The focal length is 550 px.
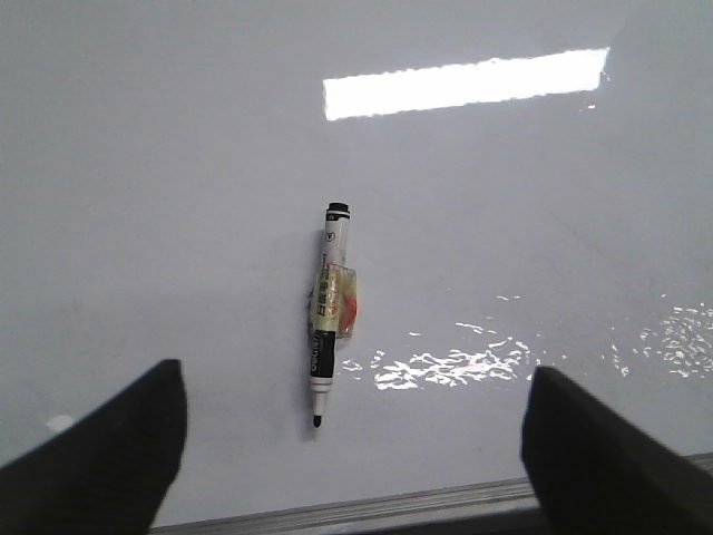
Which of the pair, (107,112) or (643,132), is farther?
(643,132)

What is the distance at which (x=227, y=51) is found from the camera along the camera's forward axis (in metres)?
0.387

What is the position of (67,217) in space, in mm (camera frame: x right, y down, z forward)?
(-187, -18, 357)

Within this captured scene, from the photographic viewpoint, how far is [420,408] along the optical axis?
1.160 ft

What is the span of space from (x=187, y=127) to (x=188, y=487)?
230 mm

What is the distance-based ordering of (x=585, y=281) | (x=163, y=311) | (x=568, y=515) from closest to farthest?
(x=568, y=515)
(x=163, y=311)
(x=585, y=281)

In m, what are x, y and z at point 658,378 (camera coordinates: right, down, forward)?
(0.201, 0.089, 0.370)

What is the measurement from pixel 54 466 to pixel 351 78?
1.154ft

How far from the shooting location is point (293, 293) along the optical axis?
36.0cm

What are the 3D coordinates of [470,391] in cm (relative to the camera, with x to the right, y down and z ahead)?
(7.4, 9.5, 35.8)

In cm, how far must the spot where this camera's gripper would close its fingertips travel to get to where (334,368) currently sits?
24.2

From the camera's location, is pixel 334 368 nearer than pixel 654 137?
Yes

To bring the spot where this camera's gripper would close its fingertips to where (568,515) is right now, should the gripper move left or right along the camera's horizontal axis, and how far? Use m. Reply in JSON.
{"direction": "right", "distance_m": 0.037}

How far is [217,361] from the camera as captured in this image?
34.8cm

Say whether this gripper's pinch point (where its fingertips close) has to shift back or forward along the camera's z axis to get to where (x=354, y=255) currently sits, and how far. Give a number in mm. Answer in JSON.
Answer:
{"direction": "forward", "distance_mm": 252}

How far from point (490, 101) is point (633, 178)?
11.5 centimetres

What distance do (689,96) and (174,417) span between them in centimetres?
43.3

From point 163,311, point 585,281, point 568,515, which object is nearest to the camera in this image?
point 568,515

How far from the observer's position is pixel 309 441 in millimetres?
344

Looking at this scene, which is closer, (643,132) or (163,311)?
(163,311)

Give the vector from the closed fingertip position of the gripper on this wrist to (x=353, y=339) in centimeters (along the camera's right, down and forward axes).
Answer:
(-0.2, 2.8, 24.2)

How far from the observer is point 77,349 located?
1.124 feet

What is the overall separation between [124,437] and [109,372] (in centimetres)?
28.5

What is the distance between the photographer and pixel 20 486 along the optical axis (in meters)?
0.067

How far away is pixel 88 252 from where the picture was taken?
1.161 feet

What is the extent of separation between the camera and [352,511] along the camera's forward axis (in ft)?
1.112

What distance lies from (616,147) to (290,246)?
24.3 centimetres
